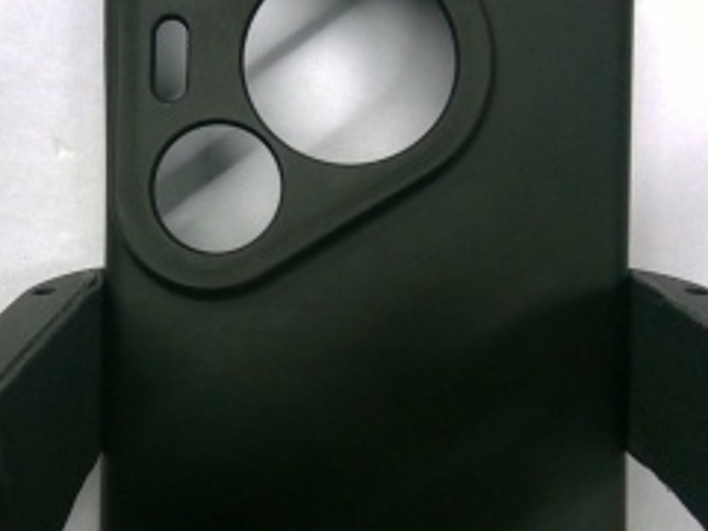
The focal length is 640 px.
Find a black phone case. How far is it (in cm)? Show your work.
Pixel: (364, 370)
Endpoints: (110, 257), (626, 262)
Span in pixels = √((626 − 110)² + (262 − 257)²) = 516 px
Actual span ≈ 7.0 cm
Distance from the camera = focal length × actual span / span in pixels = 640 × 7.0 / 516 = 8.7 cm
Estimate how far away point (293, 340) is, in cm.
8.6
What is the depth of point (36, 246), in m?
0.11
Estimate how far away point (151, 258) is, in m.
0.09
